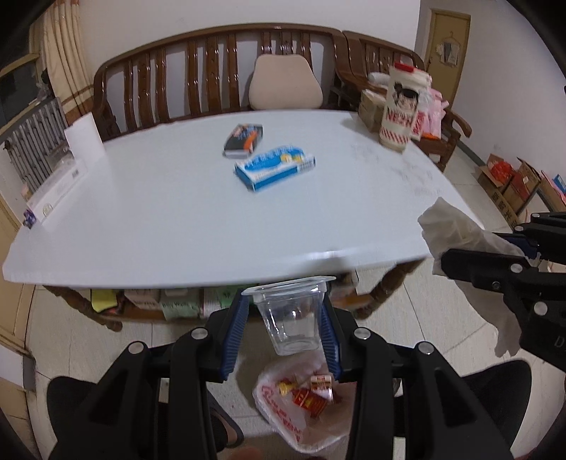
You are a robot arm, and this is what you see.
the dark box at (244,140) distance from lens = 35.2 cm
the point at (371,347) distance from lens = 6.7 cm
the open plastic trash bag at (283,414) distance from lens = 39.2 cm
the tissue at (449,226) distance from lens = 9.1 cm
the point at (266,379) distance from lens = 38.9 cm
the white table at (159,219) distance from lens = 26.7 cm
